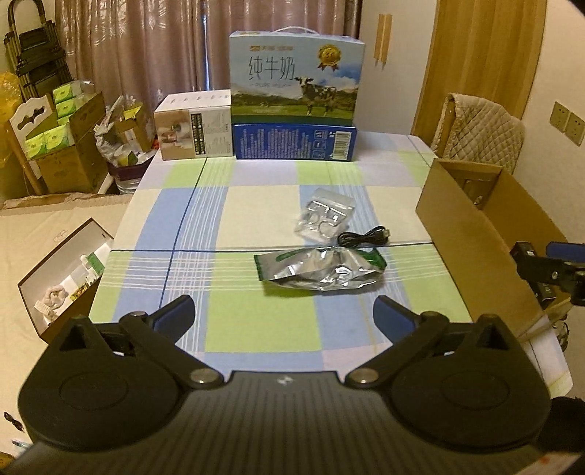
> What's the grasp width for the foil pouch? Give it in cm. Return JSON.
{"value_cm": 6.1}
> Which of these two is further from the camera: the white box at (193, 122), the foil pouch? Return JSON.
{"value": "white box"}
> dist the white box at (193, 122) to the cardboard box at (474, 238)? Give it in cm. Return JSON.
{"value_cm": 58.6}
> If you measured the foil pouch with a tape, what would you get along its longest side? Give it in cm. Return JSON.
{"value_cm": 18.4}
